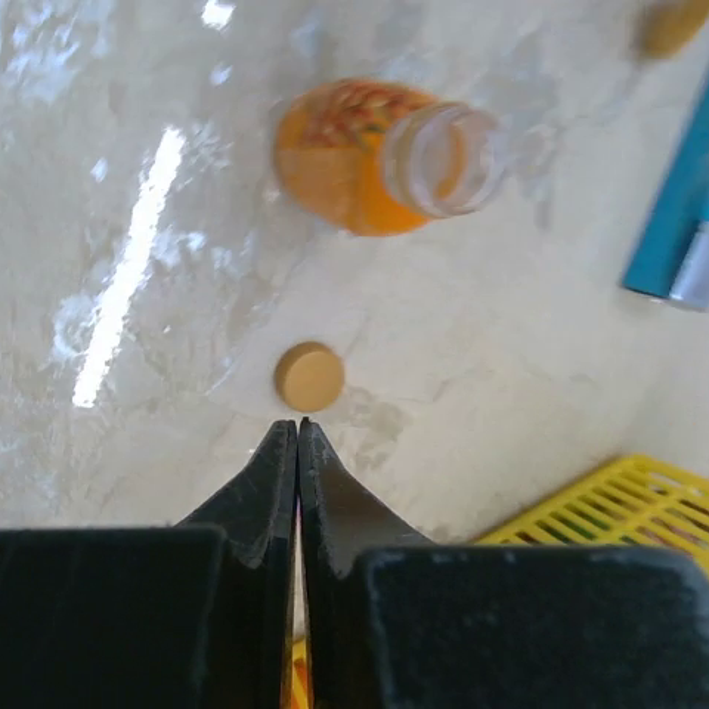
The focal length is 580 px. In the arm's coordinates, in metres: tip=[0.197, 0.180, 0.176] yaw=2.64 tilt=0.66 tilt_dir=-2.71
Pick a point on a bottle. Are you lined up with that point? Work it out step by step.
Bottle: at (384, 158)
Going straight down, the gripper lands at: (161, 293)
Offset right in the image ≈ 0.065 m
Offset up in the image ≈ 0.064 m
Image right, in the arm's axes = (cos(yaw), sin(yaw)) = (cos(2.64), sin(2.64)) = (-0.877, 0.481)
Image up, in the arm's axes = (-sin(yaw), cos(yaw)) = (-0.481, -0.877)
Move = offset right · image right + offset up · image up = 0.065 · (-0.877, 0.481) + 0.064 · (-0.481, -0.877) = (-0.088, -0.025) m
Goal = tip + move = (0.197, 0.180) + (-0.088, -0.025) = (0.109, 0.155) m
Distance to move = √((-0.088)² + (-0.025)²) = 0.091 m
Lined up (within 0.02 m)? 0.091 ≥ 0.02, so no
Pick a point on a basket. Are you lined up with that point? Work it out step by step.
Basket: at (637, 501)
Going straight down, the gripper lands at: (161, 293)
Offset right in the image ≈ 0.327 m
Offset up in the image ≈ -0.179 m
Image right, in the arm's axes = (cos(yaw), sin(yaw)) = (cos(2.64), sin(2.64)) = (-0.877, 0.481)
Image up, in the arm's axes = (-sin(yaw), cos(yaw)) = (-0.481, -0.877)
Move = offset right · image right + offset up · image up = 0.327 · (-0.877, 0.481) + (-0.179) · (-0.481, -0.877) = (-0.201, 0.314) m
Goal = tip + move = (0.197, 0.180) + (-0.201, 0.314) = (-0.004, 0.494) m
Distance to move = √((-0.201)² + 0.314²) = 0.373 m
Lined up (within 0.02 m)? 0.373 ≥ 0.02, so no
